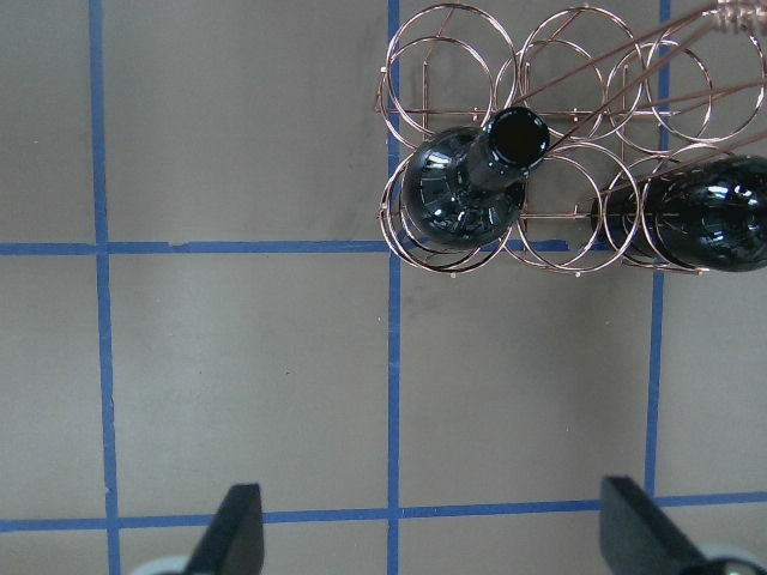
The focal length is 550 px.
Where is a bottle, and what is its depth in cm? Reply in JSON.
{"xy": [464, 179], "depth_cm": 28.2}
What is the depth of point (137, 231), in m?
0.459
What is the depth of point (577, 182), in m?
0.480
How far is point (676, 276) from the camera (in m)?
0.495
